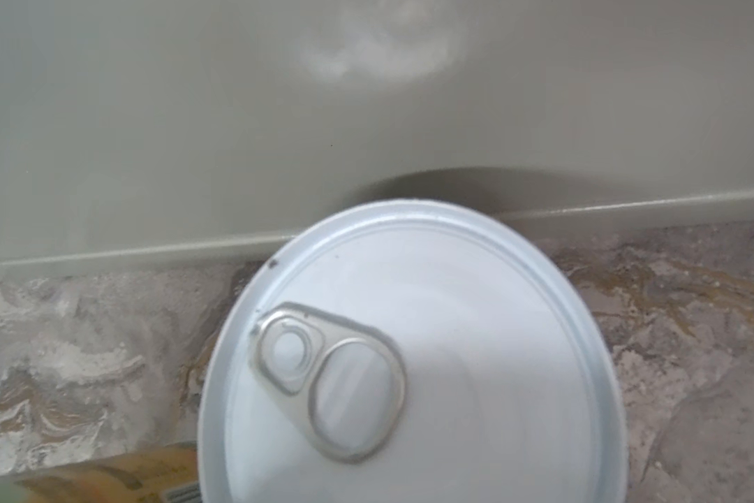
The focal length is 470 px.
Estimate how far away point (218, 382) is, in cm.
8.6
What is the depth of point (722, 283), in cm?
12.7
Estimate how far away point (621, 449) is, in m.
0.072
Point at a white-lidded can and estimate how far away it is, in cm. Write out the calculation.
Position in the image: (417, 451)
Edges: (200, 462), (625, 433)
Size in the image = √((625 - 200)² + (462 - 433)²) = 426 px
Real size ≈ 7.1 cm
Depth = focal length · real size / size in the image = 470 · 7.1 / 426 = 7.8 cm
